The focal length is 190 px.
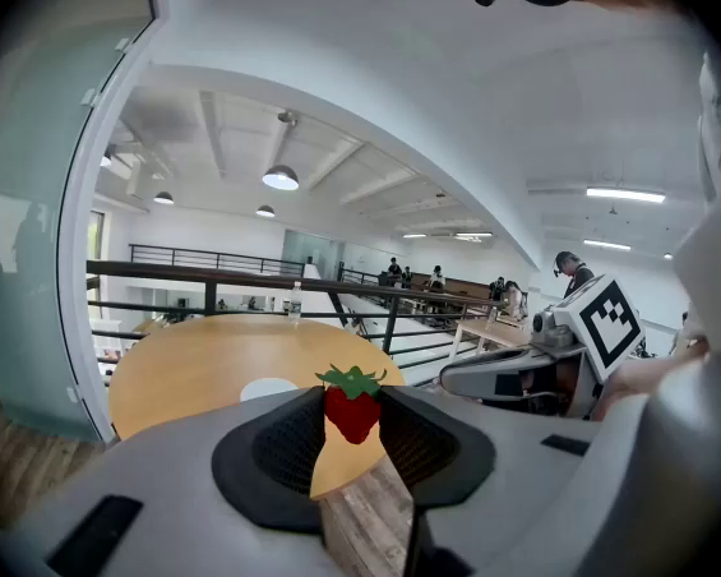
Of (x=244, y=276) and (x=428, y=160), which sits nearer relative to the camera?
(x=244, y=276)

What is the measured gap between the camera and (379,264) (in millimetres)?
7677

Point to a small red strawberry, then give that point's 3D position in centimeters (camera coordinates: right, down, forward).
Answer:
[352,411], at (-0.3, 6.6, 9.3)

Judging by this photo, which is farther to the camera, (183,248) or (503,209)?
(183,248)

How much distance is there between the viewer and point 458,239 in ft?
21.284

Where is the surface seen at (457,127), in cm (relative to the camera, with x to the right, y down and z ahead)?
(111.9, -182.4, 169.3)

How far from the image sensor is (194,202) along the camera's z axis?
445.0cm

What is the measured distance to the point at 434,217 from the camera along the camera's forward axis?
20.645ft

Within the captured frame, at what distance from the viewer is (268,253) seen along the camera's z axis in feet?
20.536

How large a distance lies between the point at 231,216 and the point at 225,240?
32.57 inches

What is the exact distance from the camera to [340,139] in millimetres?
3519

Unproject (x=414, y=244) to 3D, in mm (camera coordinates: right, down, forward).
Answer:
(2160, -1771, 7542)

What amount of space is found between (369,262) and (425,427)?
7644mm

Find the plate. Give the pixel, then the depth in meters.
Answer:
(269, 388), 0.455 meters

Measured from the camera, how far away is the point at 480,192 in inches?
81.02

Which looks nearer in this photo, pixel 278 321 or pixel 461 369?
pixel 461 369

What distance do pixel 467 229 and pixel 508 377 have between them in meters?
7.224

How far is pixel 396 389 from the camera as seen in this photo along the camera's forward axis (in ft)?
0.303

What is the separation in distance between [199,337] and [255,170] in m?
6.056
